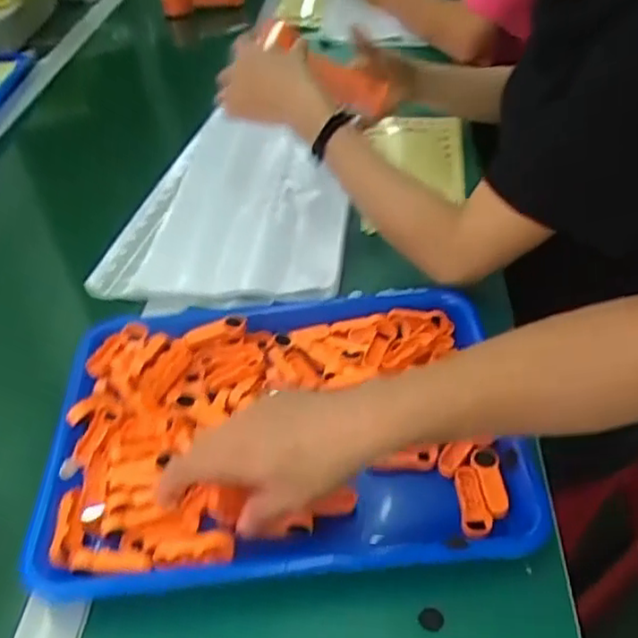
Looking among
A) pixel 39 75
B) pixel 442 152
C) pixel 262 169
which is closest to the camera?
pixel 262 169

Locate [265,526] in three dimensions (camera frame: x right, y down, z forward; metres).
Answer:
(-0.035, 0.134, 0.427)

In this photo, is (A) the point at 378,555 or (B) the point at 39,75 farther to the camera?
(B) the point at 39,75

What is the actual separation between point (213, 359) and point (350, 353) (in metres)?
0.11

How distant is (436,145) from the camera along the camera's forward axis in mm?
872

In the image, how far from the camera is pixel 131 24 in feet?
4.20

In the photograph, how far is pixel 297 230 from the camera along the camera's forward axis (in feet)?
2.42

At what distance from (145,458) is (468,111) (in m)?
0.62

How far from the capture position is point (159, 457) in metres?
0.47

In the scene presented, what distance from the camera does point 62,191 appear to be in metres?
1.26

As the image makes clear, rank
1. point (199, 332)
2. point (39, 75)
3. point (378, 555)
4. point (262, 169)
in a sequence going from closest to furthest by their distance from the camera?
point (378, 555) → point (199, 332) → point (262, 169) → point (39, 75)

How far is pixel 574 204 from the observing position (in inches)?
27.21

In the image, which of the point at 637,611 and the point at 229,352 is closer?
the point at 229,352

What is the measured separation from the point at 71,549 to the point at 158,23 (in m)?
1.13

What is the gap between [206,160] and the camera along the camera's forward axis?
752mm

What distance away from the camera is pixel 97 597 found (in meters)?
0.39

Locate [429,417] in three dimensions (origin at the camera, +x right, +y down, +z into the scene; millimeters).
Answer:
(62, 55, 368)

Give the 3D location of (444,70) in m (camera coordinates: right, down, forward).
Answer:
(0.140, -0.279, 0.746)

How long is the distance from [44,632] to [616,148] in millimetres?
695

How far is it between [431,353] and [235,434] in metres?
0.19

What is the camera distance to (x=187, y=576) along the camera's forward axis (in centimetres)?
39.5

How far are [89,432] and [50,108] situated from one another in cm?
80.7
